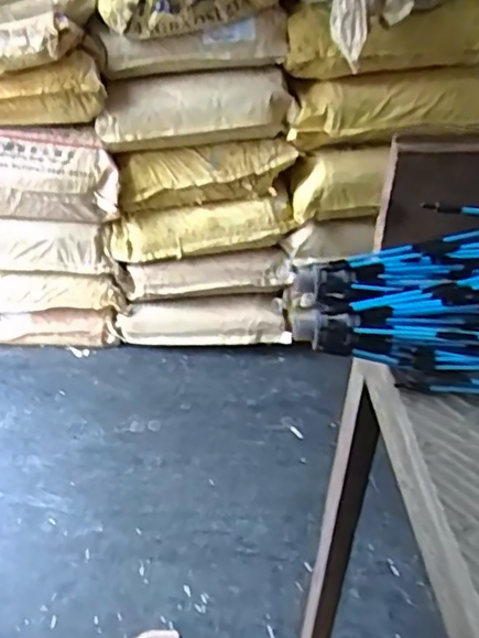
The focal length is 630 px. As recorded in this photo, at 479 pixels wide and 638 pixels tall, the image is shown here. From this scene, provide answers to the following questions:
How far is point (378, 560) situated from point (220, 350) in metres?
0.631

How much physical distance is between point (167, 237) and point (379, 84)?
53.7cm

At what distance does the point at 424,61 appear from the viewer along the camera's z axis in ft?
4.309

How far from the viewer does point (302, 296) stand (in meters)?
1.534

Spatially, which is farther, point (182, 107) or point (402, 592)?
point (182, 107)

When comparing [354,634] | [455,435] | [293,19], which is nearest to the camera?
[455,435]

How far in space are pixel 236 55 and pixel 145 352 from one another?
2.332 feet

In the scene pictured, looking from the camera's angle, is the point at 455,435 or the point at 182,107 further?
the point at 182,107

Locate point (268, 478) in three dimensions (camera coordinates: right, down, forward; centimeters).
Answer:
(5.4, 31.8, 125.8)

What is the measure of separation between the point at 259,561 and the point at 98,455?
0.395 m

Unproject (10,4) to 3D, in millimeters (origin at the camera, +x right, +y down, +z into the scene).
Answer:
(-419, -570, 1137)

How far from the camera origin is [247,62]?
48.61 inches

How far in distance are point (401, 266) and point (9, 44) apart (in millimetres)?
1013

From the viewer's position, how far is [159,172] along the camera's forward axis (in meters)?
1.365

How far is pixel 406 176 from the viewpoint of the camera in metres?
0.460

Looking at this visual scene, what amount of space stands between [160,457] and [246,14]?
33.73 inches

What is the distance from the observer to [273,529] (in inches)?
46.38

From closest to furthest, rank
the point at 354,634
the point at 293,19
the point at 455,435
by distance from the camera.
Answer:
the point at 455,435 → the point at 354,634 → the point at 293,19

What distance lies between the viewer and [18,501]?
3.896 ft

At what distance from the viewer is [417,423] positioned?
0.355 meters

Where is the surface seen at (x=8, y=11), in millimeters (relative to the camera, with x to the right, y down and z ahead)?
(-422, -558, 1135)

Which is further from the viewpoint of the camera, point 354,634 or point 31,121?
point 31,121

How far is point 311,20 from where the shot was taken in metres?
1.257
